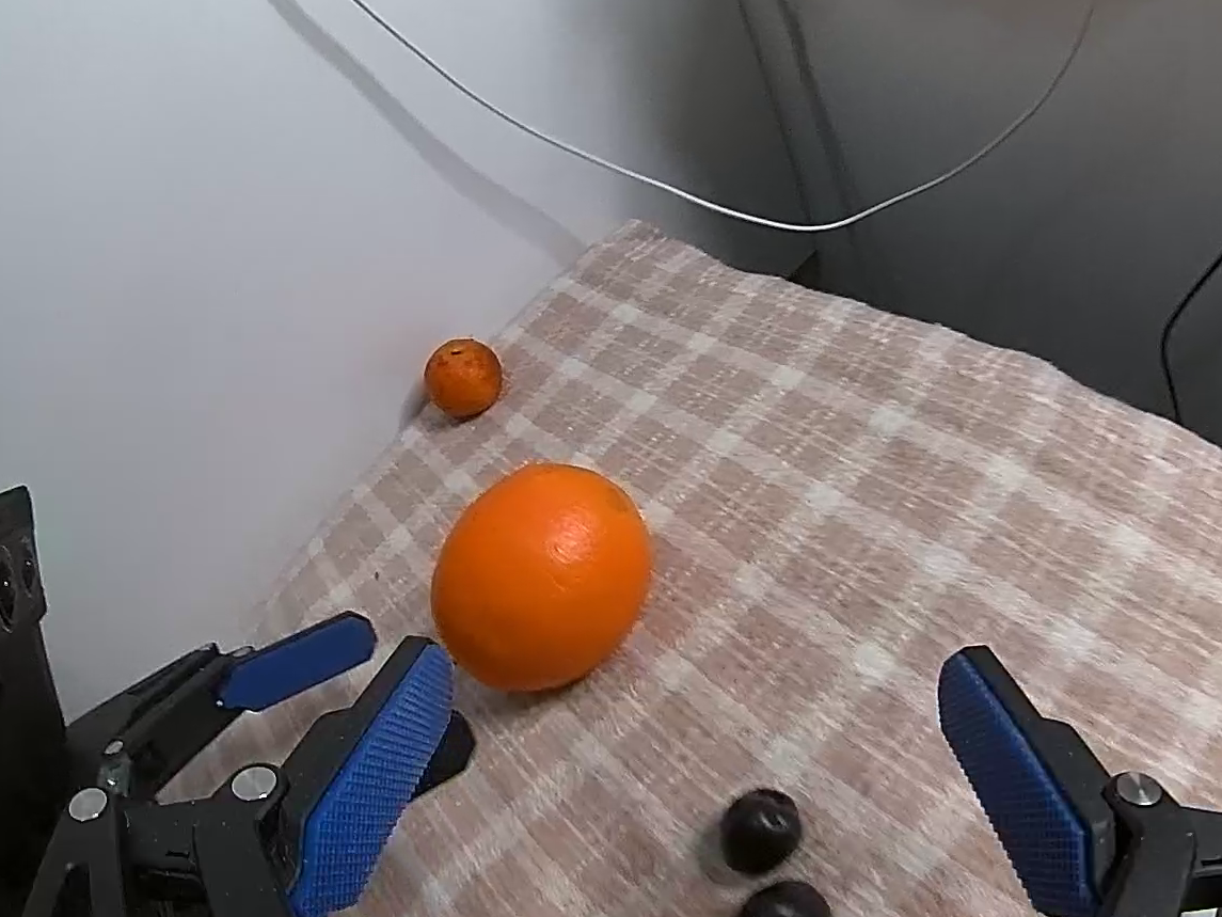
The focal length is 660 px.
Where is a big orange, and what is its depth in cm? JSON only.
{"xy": [540, 578], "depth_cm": 18.0}
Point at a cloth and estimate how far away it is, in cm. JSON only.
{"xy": [867, 495], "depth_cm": 21.6}
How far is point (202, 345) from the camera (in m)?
0.233
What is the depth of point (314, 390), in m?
0.284
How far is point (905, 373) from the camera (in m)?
0.238
